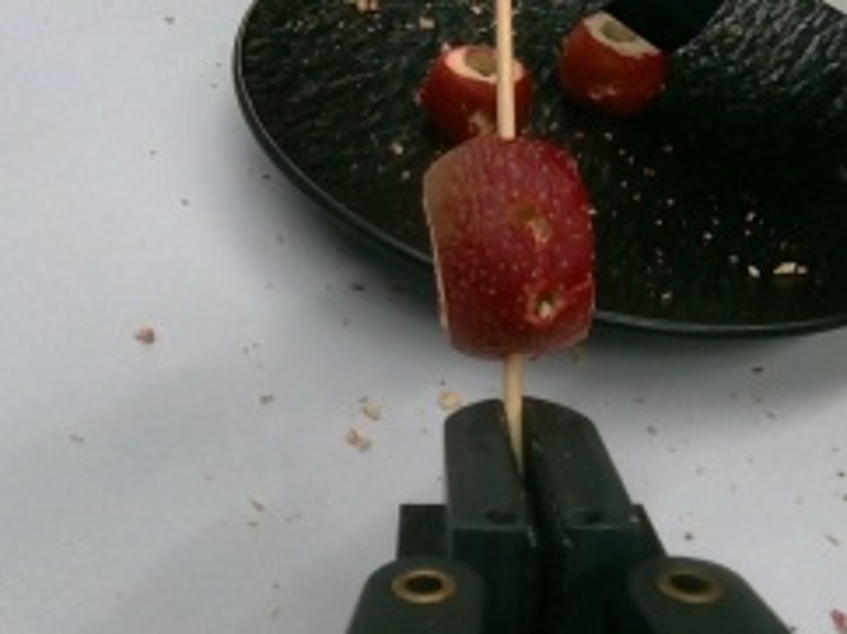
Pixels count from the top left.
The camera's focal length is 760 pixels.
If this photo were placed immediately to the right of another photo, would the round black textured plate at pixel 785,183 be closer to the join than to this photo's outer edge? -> No
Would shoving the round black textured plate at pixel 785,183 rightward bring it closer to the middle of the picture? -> No
